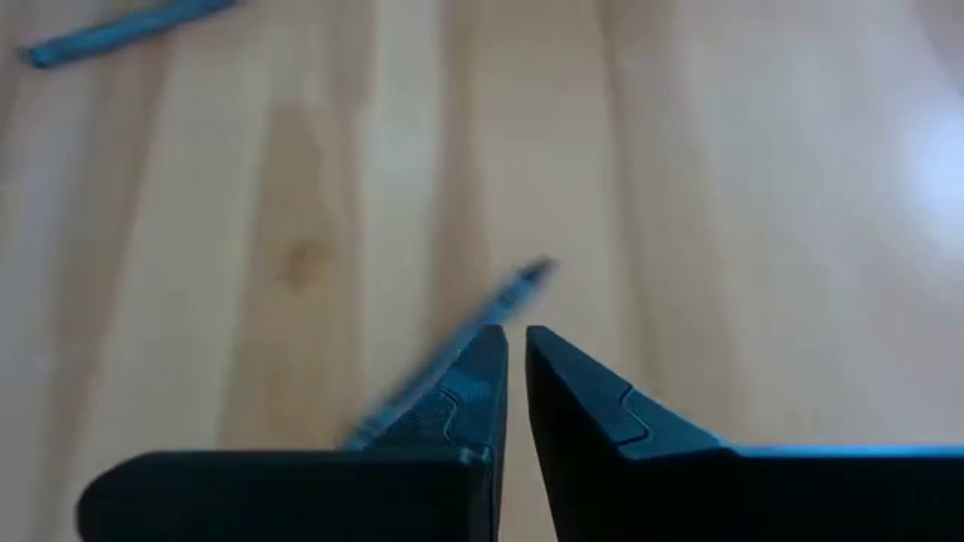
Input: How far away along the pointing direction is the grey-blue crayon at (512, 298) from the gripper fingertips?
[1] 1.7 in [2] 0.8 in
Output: 1
